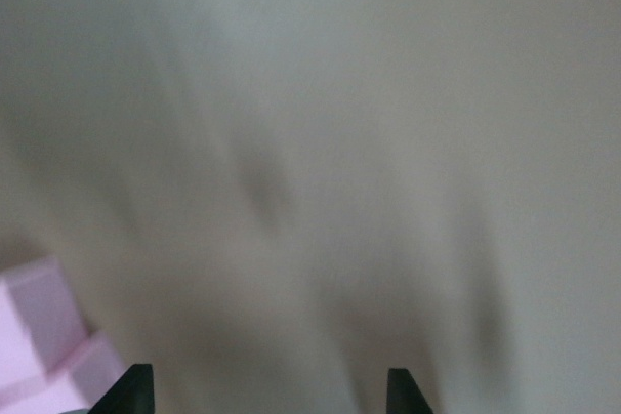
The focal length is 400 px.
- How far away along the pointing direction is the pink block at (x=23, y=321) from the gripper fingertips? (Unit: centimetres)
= 6.1
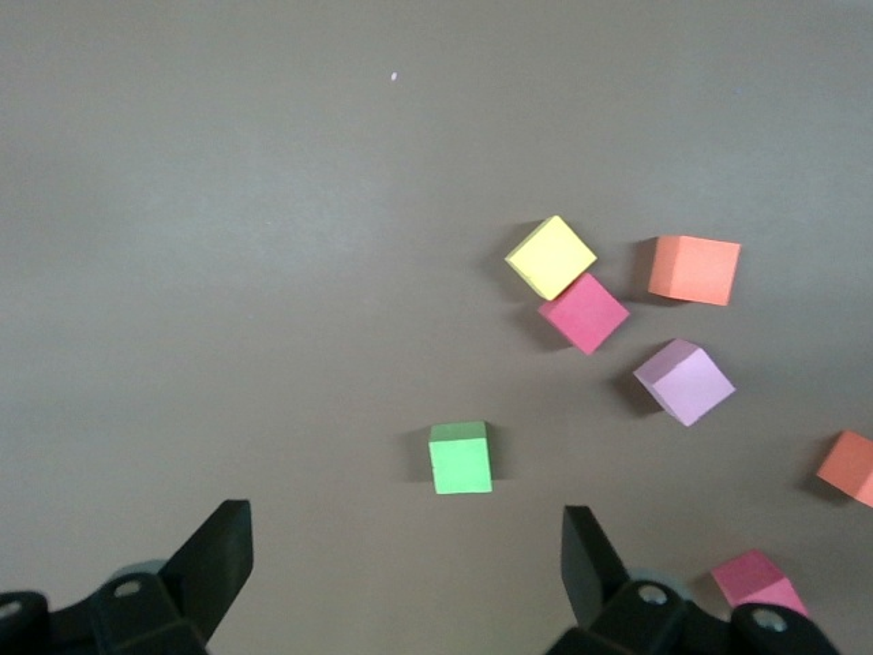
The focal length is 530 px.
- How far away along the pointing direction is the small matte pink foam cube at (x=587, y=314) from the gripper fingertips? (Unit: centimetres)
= 37.1
